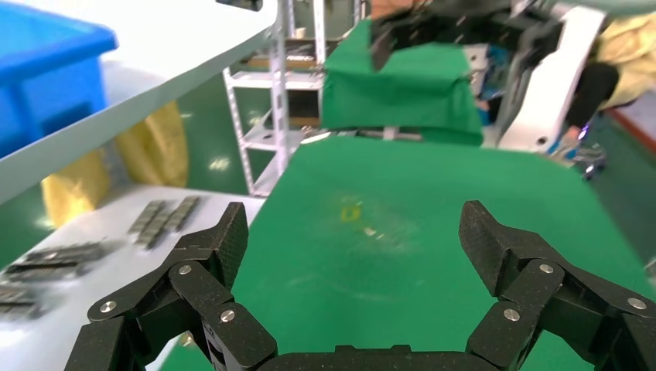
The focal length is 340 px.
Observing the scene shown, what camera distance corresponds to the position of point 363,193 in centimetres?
63.6

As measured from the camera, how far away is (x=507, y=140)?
1.90 m

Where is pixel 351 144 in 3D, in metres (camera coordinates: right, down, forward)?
(0.053, -0.105, 0.788)

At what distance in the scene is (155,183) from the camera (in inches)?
33.82

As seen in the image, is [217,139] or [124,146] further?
[217,139]

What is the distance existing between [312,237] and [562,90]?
174.7cm

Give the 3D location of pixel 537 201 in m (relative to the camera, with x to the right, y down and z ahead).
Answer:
(0.385, 0.022, 0.618)

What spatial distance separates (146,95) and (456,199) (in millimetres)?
526

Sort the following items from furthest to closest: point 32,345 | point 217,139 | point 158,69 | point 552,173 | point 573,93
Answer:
1. point 217,139
2. point 573,93
3. point 552,173
4. point 32,345
5. point 158,69

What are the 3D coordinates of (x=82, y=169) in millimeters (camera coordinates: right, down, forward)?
(-535, -44, 724)

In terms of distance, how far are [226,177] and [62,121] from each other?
1.91m

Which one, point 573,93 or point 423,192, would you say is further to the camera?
point 573,93

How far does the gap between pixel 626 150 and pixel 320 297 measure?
3.06m

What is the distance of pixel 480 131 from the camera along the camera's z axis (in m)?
1.29

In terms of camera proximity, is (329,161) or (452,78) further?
(452,78)

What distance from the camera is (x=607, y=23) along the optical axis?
69.10 inches

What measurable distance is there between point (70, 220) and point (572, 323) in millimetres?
931

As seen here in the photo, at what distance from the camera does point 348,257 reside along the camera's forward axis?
50.7 centimetres

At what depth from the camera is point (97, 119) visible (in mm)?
260

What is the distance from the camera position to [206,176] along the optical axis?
6.934ft

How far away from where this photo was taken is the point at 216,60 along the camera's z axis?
1.318 ft

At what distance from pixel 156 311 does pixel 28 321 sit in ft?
2.14

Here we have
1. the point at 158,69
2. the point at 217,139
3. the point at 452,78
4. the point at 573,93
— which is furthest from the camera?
the point at 217,139
